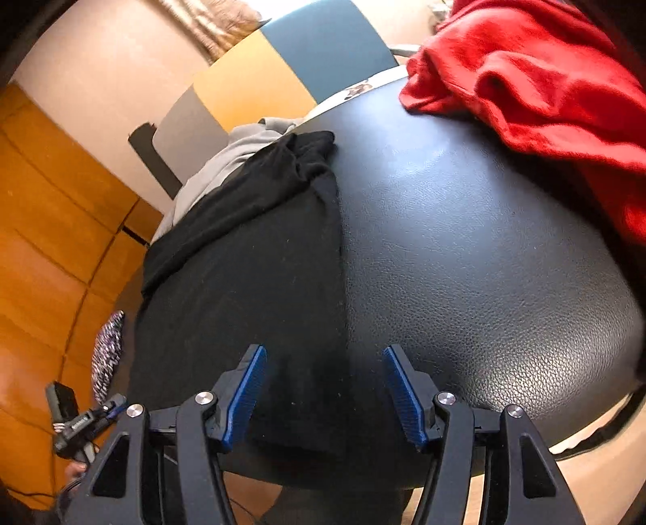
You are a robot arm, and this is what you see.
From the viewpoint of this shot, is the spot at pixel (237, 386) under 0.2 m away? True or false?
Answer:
True.
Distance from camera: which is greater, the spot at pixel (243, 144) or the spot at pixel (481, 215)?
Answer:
That would be the spot at pixel (243, 144).
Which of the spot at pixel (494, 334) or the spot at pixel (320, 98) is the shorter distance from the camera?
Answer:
the spot at pixel (494, 334)
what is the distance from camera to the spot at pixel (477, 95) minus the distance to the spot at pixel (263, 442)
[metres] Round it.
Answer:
Looks like 0.02 m.
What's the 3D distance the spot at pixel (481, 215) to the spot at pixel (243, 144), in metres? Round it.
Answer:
Straight line: 0.90 m.
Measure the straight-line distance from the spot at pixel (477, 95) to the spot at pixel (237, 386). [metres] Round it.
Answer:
It's about 0.27 m.
